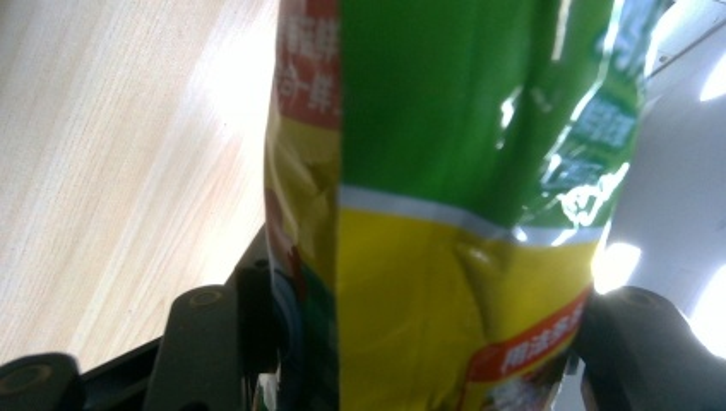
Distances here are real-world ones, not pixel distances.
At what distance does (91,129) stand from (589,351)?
210 millimetres

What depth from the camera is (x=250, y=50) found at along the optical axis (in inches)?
9.60

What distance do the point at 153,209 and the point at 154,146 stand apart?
0.05 metres

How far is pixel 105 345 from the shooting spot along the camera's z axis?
262 millimetres

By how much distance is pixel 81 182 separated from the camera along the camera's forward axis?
183mm

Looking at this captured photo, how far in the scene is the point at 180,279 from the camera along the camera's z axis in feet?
1.00

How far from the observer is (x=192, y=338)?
0.202ft

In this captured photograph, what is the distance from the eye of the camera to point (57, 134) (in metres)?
0.16

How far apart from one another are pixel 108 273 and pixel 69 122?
0.11 metres

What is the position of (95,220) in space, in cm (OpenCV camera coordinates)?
(-14.6, 0.8, 20.2)

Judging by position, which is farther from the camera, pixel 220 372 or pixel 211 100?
pixel 211 100

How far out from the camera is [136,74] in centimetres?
18.0

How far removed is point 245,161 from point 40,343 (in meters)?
0.17

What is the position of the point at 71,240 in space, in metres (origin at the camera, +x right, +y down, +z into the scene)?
(-0.153, 0.019, 0.194)

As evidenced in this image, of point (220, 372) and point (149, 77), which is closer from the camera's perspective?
point (220, 372)

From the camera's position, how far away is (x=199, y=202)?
277 mm

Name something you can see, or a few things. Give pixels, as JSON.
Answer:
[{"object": "pouch", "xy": [446, 214]}]
